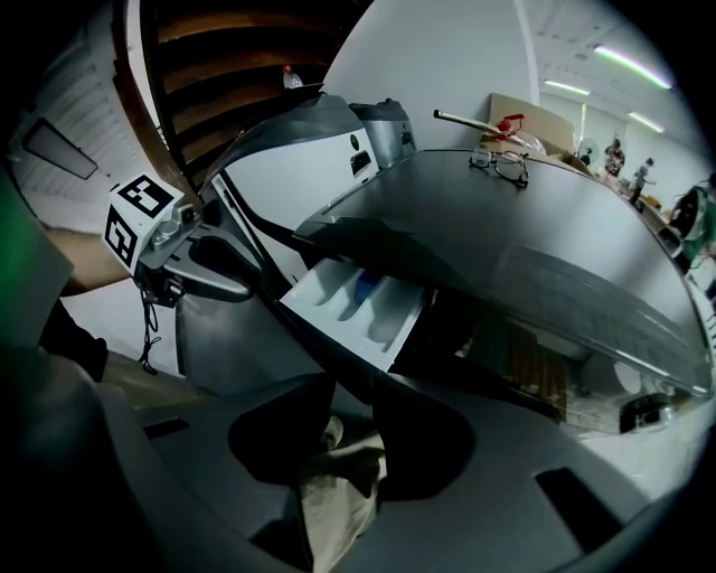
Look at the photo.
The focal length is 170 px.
Q: The surface at x=313, y=195 — depth?
[A] 0.185 meters
[B] 0.085 meters
[C] 0.404 meters
A: C
Q: Give the depth of the surface at x=469, y=262 relative to the camera.
[A] 0.111 meters
[B] 0.063 meters
A: A
Q: Of the surface at x=220, y=156 and the surface at x=219, y=278, which is a longer way from the camera?
[A] the surface at x=219, y=278
[B] the surface at x=220, y=156
A: B
